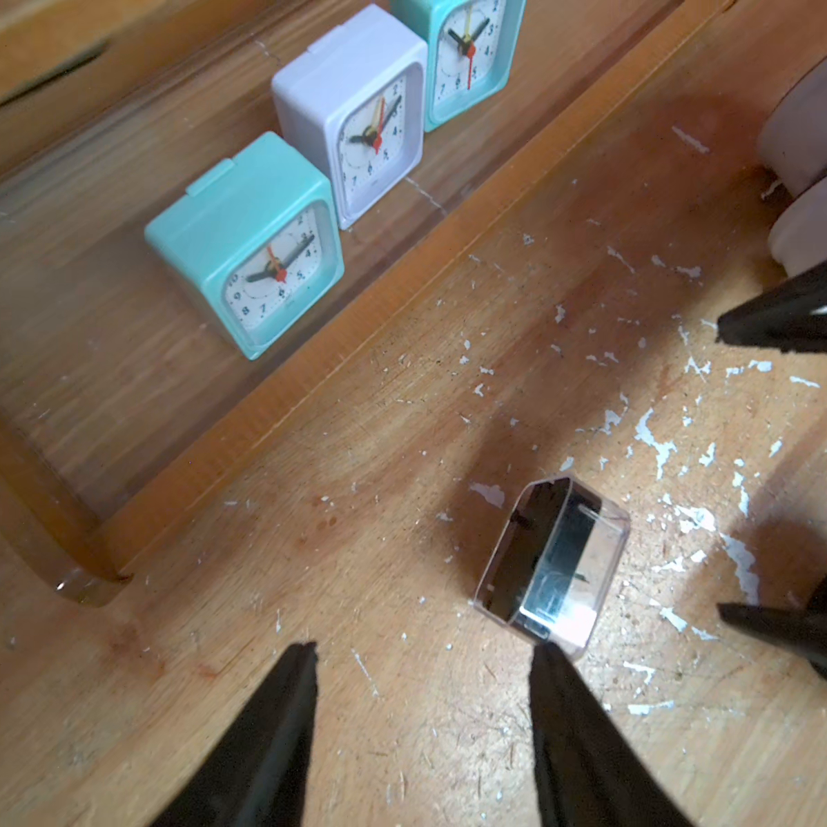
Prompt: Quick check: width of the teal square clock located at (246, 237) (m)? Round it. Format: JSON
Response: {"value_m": 0.06}

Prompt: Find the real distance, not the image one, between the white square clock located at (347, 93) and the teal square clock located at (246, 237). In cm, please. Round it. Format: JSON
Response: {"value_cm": 7}

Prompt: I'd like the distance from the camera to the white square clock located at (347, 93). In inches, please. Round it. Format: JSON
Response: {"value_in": 7}

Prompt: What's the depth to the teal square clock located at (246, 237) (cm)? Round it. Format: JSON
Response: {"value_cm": 16}

